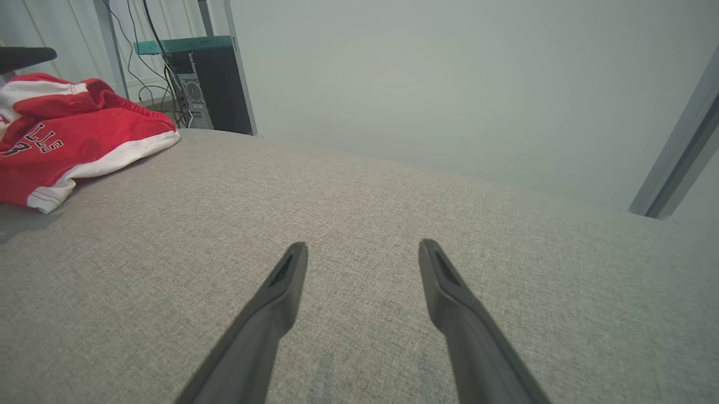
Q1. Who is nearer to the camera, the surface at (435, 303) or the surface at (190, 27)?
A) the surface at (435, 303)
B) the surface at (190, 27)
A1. A

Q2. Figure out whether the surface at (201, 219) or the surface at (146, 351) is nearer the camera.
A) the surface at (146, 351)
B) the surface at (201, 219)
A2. A

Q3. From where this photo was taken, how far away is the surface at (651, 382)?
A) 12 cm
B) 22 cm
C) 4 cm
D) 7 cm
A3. A

